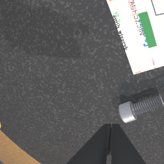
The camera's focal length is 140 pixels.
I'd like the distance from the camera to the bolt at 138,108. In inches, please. 5.8 in
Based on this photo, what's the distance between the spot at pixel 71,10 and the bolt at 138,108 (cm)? 13.3 cm
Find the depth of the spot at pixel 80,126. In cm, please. 21.2 cm
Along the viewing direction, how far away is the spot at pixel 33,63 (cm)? 17.7 cm
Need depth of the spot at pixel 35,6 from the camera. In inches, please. 5.5 in
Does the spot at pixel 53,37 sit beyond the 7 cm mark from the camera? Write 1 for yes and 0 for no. 1
